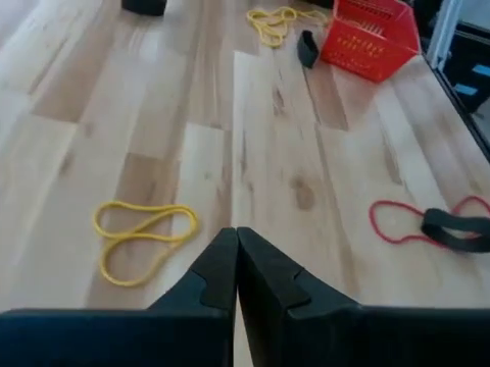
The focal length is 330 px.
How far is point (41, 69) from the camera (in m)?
0.297
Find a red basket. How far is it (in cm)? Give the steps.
Location: (373, 39)
Endpoints: (330, 25), (418, 50)
Apparent size = sqrt((418 - 330)^2 + (50 - 25)^2) = 91 px
True size: about 11.2 cm
Depth = focal length * true size / apparent size = 330 * 11.2 / 91 = 40.6 cm
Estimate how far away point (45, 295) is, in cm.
18.9
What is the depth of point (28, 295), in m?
0.187
